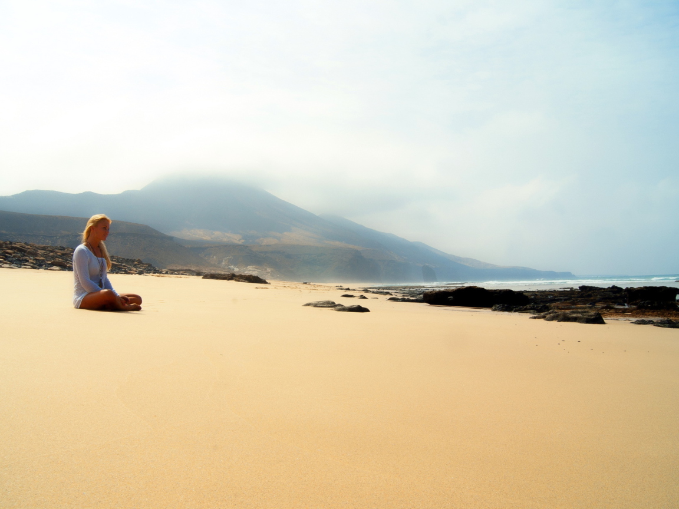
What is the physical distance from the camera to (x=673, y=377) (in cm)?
266

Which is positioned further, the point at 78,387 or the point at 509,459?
the point at 78,387

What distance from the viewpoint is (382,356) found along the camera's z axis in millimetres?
2854

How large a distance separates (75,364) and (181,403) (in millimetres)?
811

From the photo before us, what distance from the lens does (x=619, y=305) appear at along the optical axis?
13445 millimetres

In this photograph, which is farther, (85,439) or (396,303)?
(396,303)

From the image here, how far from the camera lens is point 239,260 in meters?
72.9

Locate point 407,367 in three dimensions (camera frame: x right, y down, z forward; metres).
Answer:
(0.47, 0.78, 2.55)

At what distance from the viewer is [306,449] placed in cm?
132

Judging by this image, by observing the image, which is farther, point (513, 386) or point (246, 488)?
point (513, 386)

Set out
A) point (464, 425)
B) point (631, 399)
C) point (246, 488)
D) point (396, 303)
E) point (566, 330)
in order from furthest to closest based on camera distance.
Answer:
point (396, 303) > point (566, 330) > point (631, 399) > point (464, 425) > point (246, 488)

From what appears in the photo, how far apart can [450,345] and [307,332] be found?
4.60 ft

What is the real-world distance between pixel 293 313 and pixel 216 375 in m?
3.65

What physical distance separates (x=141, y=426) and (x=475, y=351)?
274cm

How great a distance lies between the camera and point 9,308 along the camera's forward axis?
11.2 ft

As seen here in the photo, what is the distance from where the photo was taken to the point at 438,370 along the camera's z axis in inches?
99.6

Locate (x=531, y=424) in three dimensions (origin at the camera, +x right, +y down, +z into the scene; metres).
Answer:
(0.87, 0.77, 1.67)

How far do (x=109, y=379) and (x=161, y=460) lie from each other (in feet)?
2.81

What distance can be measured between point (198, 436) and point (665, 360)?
395cm

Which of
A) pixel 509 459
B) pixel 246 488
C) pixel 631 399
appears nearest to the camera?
pixel 246 488

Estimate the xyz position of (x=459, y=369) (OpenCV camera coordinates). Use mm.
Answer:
(849, 811, 2617)

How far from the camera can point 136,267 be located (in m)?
20.0

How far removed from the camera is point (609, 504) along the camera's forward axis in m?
1.12
